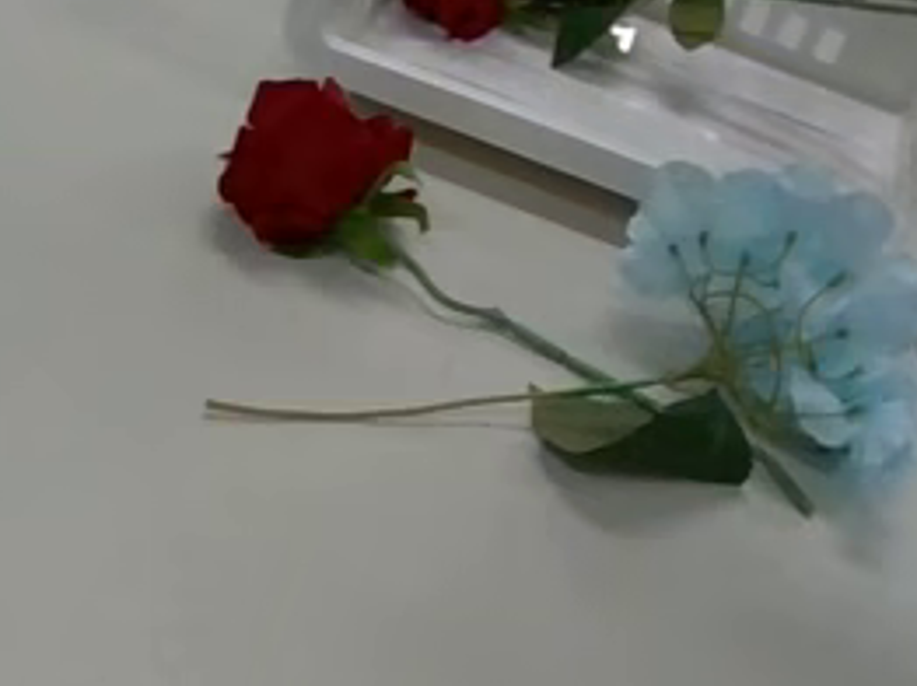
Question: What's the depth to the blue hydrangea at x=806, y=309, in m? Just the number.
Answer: 0.609

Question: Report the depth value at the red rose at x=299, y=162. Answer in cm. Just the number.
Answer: 60.6

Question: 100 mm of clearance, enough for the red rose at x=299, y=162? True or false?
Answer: True.

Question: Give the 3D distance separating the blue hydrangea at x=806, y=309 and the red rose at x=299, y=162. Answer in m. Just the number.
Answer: 0.234

